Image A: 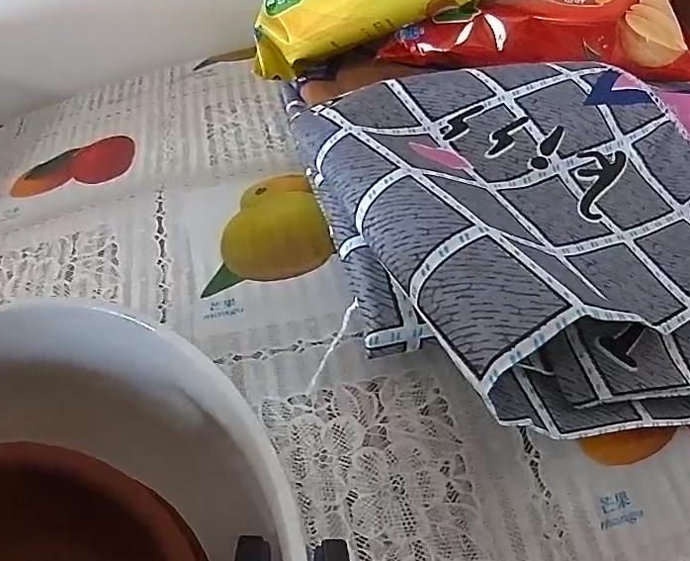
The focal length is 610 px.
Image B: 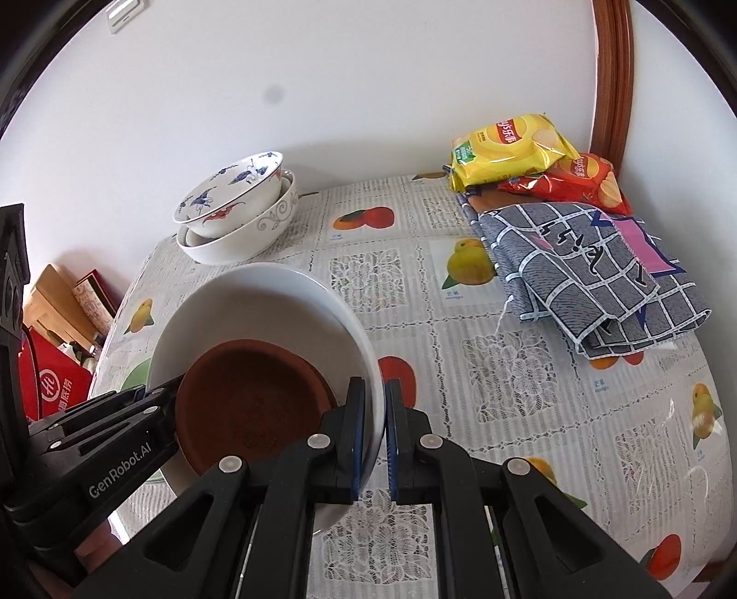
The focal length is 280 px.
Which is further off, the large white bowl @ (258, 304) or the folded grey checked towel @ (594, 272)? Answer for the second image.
folded grey checked towel
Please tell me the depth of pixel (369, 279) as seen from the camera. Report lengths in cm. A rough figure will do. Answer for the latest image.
31
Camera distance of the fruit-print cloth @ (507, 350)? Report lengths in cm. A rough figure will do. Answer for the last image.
23
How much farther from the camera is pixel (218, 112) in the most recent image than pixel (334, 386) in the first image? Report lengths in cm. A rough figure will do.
11
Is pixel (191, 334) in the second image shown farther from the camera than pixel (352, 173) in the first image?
no
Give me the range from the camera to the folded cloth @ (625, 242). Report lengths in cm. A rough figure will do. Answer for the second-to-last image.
22
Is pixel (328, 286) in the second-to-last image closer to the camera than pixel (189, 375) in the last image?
no
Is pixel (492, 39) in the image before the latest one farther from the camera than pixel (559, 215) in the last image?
yes
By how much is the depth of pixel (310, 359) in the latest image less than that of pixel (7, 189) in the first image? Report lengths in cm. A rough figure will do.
21
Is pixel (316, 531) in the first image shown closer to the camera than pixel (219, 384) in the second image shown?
no
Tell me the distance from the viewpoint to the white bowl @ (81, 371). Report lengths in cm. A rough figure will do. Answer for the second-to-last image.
13
